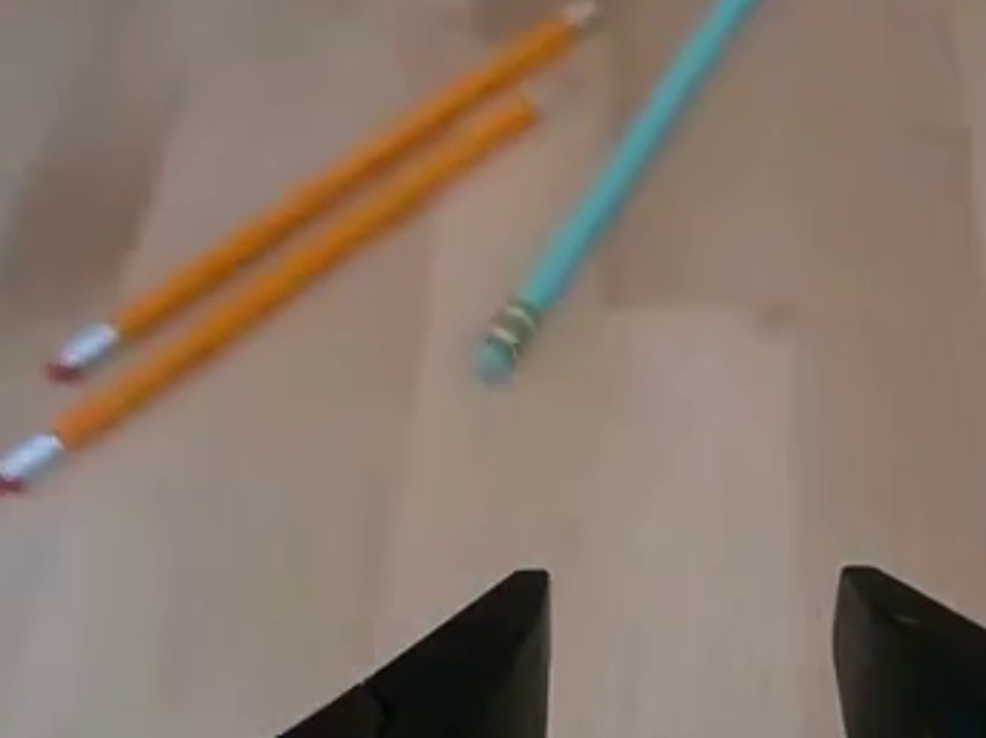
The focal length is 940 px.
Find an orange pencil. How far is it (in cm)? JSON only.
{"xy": [552, 38], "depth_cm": 27.4}
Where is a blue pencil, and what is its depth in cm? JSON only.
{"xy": [557, 272], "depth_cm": 23.9}
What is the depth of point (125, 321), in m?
0.254
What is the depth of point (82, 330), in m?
0.261
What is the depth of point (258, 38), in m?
0.300
